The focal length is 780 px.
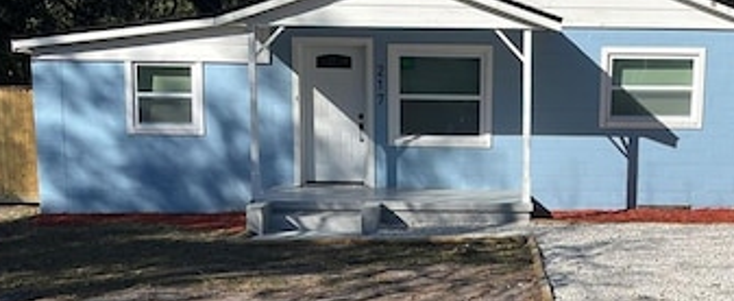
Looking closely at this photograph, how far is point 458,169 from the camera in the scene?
10157 mm

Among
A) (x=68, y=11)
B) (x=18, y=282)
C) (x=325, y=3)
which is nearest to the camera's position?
(x=18, y=282)

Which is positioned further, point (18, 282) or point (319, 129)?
point (319, 129)

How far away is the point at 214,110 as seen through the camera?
10.5m

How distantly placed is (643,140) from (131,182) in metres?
6.76

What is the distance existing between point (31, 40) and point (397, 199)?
16.7 ft

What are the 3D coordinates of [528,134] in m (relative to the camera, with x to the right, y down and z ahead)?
(1.95, -0.20, 9.22)

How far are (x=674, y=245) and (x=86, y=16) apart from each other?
13.8m

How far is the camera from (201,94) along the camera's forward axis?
10.5 m

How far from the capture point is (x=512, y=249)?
787 centimetres

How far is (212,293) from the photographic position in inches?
261

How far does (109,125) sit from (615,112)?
658cm

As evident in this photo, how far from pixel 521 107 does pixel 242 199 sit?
3.87 m

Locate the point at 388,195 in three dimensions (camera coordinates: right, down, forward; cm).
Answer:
(29, 56, 982)

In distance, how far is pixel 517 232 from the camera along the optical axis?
8718 millimetres

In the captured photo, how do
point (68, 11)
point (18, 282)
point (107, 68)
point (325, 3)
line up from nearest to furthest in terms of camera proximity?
point (18, 282)
point (325, 3)
point (107, 68)
point (68, 11)

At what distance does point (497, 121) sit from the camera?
10.0m

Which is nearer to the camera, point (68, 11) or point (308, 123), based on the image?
point (308, 123)

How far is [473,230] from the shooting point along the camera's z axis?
29.3ft

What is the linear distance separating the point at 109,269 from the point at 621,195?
610 centimetres

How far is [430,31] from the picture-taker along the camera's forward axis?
9964 millimetres

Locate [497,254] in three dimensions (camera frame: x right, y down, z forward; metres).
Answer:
(1.31, 1.04, 7.69)
